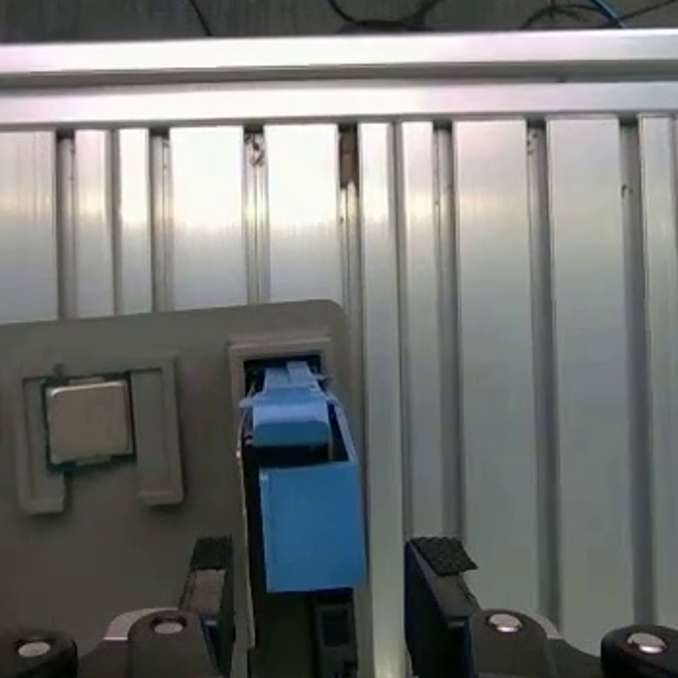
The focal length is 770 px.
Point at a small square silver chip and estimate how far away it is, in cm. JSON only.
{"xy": [87, 420], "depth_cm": 30.2}
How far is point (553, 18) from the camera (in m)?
1.17
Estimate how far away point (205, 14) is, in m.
1.17
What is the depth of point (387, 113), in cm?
32.4
